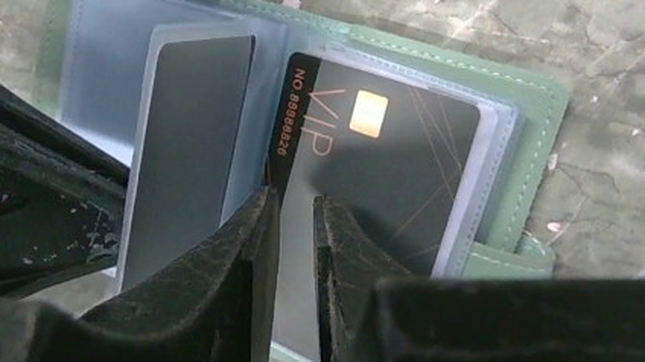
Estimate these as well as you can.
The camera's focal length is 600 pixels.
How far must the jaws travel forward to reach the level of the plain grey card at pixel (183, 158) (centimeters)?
0.6 cm
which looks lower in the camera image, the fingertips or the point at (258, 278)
the point at (258, 278)
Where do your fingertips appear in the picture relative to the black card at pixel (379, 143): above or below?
below
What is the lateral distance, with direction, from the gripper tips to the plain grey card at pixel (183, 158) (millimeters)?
30 mm left
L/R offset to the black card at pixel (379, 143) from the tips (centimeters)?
1.9 cm right
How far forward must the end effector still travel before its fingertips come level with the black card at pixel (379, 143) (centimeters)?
1.5 cm
